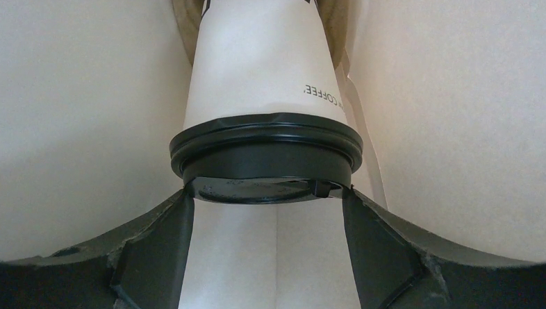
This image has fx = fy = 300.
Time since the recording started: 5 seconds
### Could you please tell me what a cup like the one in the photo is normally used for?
It is normally used for holding drinks such as coffee.

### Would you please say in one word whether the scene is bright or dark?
Bright

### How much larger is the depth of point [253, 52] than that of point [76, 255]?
about 83 millimeters

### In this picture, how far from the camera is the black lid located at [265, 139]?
about 125 millimeters

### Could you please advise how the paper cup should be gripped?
Gently, without crushing it.

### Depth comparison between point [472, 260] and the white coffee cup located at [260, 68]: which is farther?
the white coffee cup located at [260, 68]

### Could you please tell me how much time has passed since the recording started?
5 seconds have passed since the recording started.

